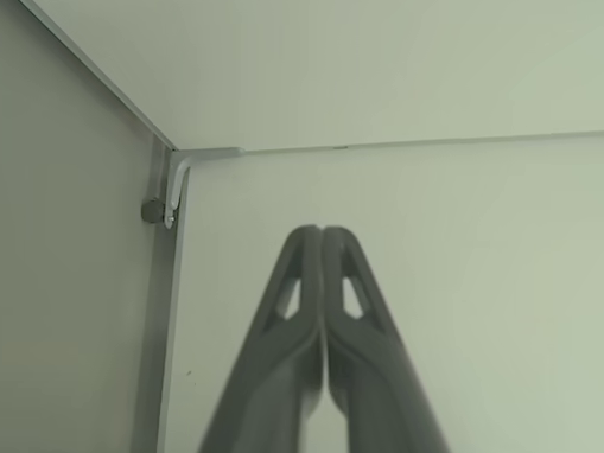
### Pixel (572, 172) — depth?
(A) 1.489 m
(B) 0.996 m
B

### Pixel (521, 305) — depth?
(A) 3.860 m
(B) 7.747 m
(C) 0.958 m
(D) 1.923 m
C

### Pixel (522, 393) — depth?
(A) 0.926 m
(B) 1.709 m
A

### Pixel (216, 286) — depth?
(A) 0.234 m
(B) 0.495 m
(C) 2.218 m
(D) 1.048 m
D

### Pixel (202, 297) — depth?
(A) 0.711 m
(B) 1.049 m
B

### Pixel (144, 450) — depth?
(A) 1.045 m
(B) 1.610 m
A

